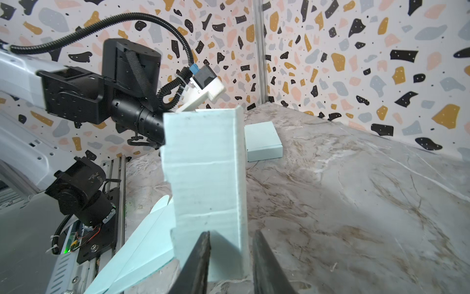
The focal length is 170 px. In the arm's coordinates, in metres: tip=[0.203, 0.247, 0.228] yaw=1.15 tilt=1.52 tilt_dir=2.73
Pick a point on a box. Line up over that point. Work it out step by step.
Box: pixel (263, 143)
Spot straight below the gripper: (229, 239)
Error right in the picture ≈ 0.076 m
Error up in the picture ≈ 0.368 m
Picture right, in the arm's axes = (cos(yaw), sin(yaw)) = (cos(1.15), sin(1.15)) = (0.408, 0.913)
Picture up, in the arm's axes = (-sin(yaw), cos(yaw)) = (-0.913, 0.408)
Move = error right × picture right + error up × picture up = 0.076 × (0.408, 0.913) + 0.368 × (-0.913, 0.408) = (-0.305, 0.220) m
New position = tip + move = (0.203, 0.247) + (-0.305, 0.220) = (-0.102, 0.467) m
Length of the move = √((-0.305)² + 0.220²) = 0.376 m
Lined up before the move (within 0.02 m)? 0.376 ≥ 0.02, so no
